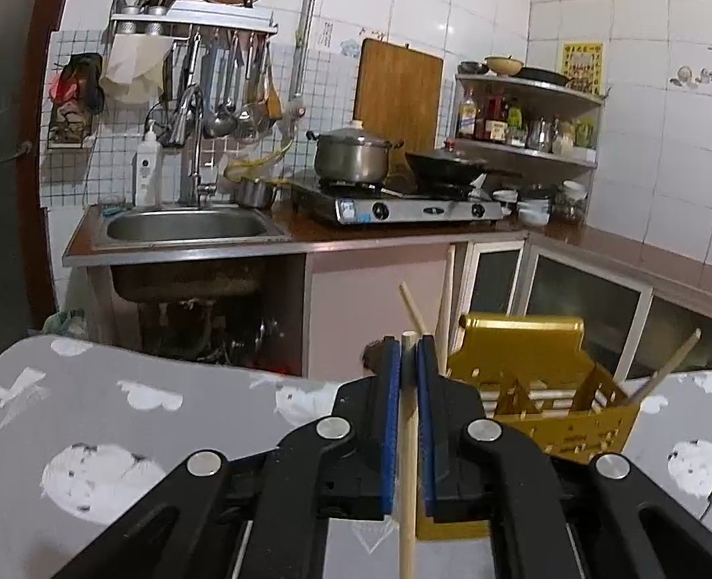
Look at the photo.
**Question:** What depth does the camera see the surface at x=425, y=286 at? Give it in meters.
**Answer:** 1.377m, roughly.

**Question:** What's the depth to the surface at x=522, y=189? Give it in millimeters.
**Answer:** Maybe 1990mm.

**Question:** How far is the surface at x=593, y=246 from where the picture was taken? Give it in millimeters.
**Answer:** About 1337mm from the camera.

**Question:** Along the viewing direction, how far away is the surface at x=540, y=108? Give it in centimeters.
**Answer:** 176.2cm.

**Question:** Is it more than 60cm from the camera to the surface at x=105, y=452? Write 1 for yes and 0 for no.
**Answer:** 0

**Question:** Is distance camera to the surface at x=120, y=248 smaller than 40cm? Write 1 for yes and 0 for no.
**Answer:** 0

